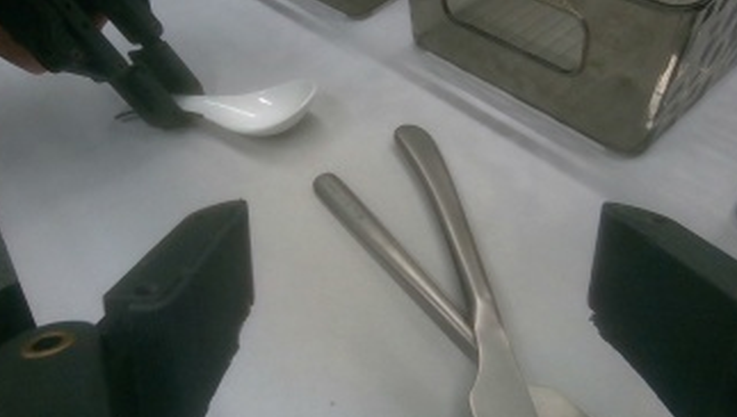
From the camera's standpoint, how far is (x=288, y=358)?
192mm

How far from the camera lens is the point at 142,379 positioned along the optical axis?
0.07 metres

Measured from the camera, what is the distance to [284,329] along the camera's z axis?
0.20 m

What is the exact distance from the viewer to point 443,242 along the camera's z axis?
214mm

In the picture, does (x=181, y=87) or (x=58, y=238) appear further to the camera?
(x=181, y=87)

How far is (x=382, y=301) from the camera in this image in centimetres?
20.0

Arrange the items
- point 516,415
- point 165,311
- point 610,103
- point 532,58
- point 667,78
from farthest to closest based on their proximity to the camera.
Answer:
point 532,58
point 610,103
point 667,78
point 516,415
point 165,311

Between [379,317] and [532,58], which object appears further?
[532,58]

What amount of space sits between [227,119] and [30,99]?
0.523ft

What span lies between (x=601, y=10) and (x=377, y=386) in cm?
16.4

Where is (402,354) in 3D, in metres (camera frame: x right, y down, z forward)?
(0.013, 0.054, 0.186)

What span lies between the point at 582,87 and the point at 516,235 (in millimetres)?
73

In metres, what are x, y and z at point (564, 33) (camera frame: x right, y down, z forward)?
(0.113, -0.101, 0.280)

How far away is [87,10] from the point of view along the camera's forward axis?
254mm

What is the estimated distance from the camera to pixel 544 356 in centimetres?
17.8

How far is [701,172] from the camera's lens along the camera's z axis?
0.21 meters

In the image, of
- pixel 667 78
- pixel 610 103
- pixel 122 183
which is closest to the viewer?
pixel 667 78

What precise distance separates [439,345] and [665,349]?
11.1 cm

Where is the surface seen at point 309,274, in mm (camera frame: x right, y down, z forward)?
(-25, 28, 213)

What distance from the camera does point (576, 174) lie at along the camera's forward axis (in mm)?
225

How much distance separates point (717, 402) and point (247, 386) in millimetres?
155

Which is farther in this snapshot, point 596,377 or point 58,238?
point 58,238

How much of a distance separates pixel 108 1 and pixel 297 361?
0.677ft
